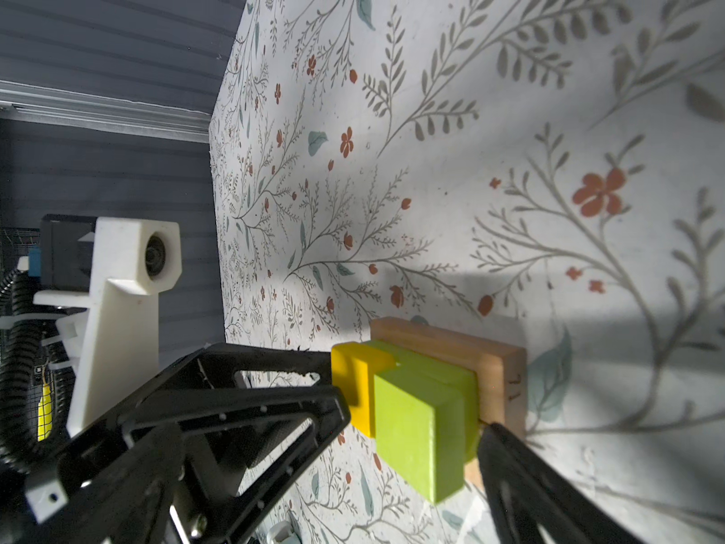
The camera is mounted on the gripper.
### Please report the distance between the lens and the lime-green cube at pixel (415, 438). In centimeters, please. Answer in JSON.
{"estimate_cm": 10.3}

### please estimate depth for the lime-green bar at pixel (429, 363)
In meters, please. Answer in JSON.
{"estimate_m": 0.127}

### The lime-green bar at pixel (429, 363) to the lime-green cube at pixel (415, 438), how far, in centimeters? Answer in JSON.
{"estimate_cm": 3.0}

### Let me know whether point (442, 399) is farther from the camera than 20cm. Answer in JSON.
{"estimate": false}

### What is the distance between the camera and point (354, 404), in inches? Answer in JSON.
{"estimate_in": 5.2}

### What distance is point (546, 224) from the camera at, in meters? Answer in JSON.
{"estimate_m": 0.109}

